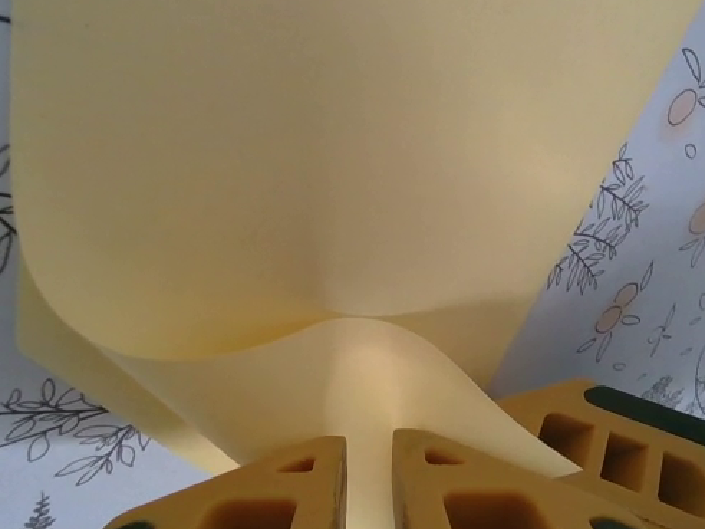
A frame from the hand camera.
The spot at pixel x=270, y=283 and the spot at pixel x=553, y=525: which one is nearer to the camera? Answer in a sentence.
The spot at pixel x=553, y=525 is closer.

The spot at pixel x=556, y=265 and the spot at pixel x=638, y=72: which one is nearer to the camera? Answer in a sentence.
The spot at pixel x=638, y=72 is closer.

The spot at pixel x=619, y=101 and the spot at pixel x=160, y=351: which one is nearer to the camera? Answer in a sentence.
The spot at pixel x=160, y=351 is closer.

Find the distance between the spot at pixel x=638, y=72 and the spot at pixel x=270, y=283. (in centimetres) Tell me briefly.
Best guess: 7.9 centimetres.

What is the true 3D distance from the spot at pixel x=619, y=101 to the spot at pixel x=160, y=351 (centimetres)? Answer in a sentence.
They're about 9.4 centimetres apart.

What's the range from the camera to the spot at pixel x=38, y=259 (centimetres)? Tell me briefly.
About 7.1 centimetres from the camera.

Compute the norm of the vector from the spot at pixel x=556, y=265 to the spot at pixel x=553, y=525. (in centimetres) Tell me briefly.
7.3 centimetres or so.

